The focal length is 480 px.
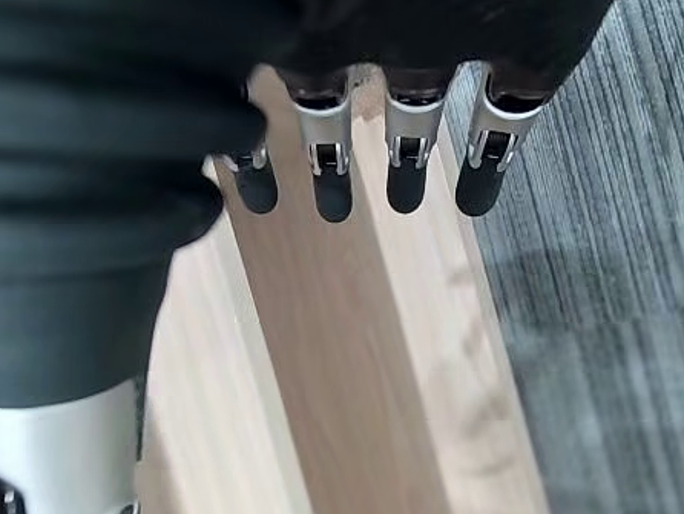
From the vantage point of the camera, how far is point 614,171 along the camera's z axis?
58.9 centimetres

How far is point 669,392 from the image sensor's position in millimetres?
560

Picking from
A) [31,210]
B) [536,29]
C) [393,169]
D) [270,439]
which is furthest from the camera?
[270,439]

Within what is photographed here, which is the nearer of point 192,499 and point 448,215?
point 192,499

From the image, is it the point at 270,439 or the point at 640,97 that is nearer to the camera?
the point at 270,439

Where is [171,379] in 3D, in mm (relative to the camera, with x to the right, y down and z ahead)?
(-117, 84, 318)

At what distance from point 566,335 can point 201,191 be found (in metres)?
0.630

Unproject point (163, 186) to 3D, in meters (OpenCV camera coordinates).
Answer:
(-0.021, -0.008, 0.057)

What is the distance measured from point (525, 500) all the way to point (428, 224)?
1.170 feet

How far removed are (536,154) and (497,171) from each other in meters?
0.495

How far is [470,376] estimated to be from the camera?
1.972 feet

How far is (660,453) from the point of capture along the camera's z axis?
56.2 cm

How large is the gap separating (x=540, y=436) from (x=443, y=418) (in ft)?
0.419

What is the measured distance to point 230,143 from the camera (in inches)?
2.53

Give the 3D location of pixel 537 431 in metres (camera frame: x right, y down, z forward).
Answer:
(0.254, 0.228, 0.626)

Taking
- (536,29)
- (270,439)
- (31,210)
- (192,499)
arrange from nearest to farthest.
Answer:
1. (31,210)
2. (536,29)
3. (270,439)
4. (192,499)

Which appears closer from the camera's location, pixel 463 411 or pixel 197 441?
pixel 197 441

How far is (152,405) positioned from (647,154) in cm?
57.0

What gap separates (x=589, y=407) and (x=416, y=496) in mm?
248

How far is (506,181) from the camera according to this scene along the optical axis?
2.110ft

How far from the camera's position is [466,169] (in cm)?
18.2

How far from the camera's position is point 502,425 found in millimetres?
583

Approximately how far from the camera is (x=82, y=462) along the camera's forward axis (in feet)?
0.191
